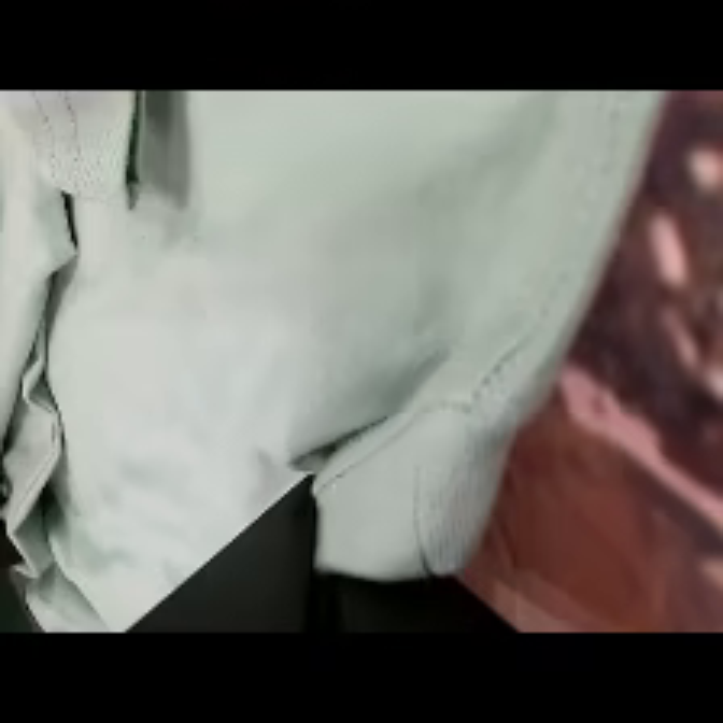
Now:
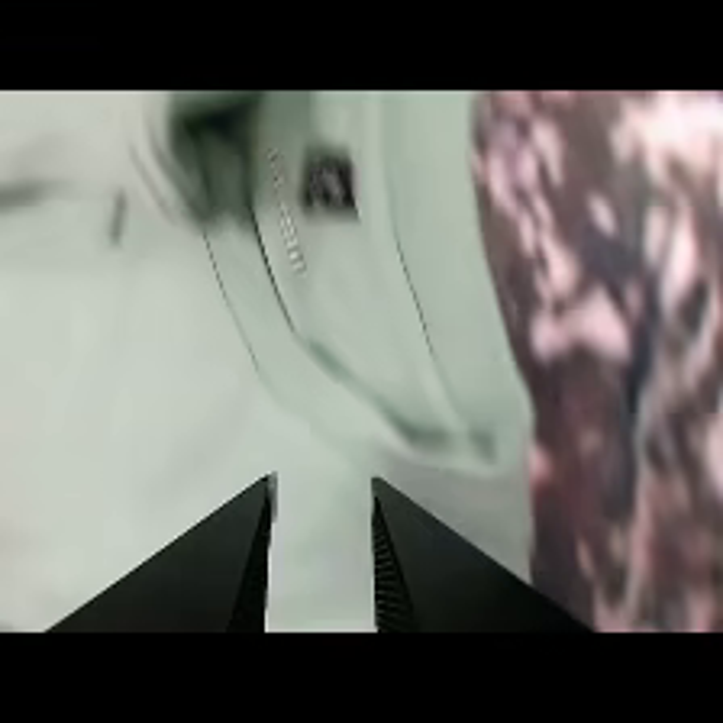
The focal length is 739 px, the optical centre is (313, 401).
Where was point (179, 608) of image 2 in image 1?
on the gripper
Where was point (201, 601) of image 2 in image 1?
on the gripper
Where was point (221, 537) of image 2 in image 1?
on the gripper
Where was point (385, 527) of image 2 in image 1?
on the gripper
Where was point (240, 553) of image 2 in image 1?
on the gripper
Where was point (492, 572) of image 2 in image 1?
on the gripper
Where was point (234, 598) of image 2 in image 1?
on the gripper
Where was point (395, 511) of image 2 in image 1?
on the gripper
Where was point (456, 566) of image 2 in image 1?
on the gripper
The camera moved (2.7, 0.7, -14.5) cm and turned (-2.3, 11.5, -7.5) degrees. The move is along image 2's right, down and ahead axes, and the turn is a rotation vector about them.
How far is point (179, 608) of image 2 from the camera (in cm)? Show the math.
Same point in image 1: it moves with the camera, so can't triangulate
Estimated depth ≈ 12.9 cm
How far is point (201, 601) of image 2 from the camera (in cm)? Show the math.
Same point in image 1: it moves with the camera, so can't triangulate
Estimated depth ≈ 13.2 cm
